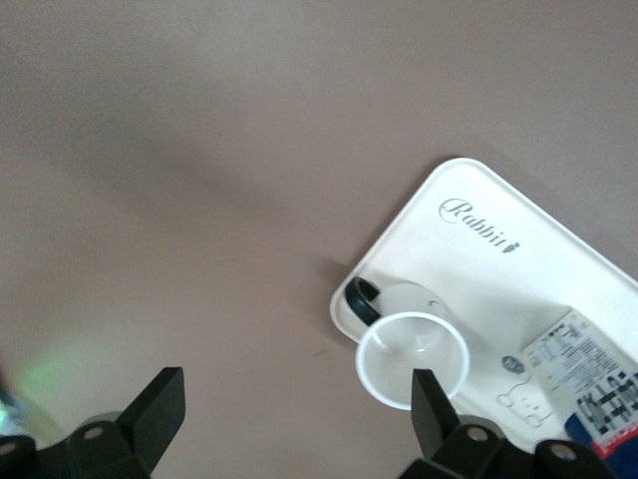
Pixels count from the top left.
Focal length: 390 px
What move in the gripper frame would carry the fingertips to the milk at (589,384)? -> 230 millimetres right, 66 millimetres down, 145 millimetres forward
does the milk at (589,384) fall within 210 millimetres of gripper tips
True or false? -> false
